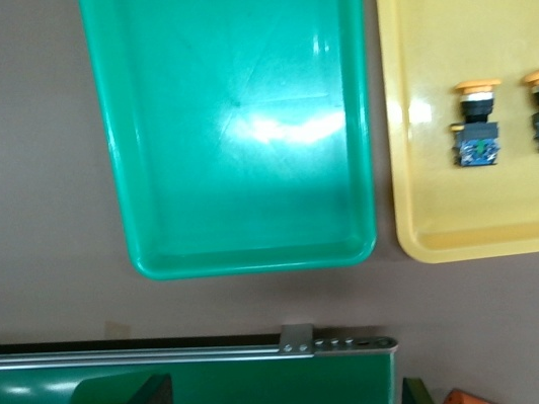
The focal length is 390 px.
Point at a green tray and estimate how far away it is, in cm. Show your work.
Position in the image: (234, 100)
Opposite edges: (107, 140), (366, 125)
Size in the image = √((366 − 107)² + (140 − 125)²) = 259 px
Physical size ≈ 25.0 cm
Distance = focal length × physical size ÷ size in the image = 390 × 25.0 ÷ 259 = 37.6 cm
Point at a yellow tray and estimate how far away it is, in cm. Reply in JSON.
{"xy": [538, 202], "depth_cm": 40.7}
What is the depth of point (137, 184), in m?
0.399
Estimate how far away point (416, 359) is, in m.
0.445
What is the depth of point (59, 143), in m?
0.398
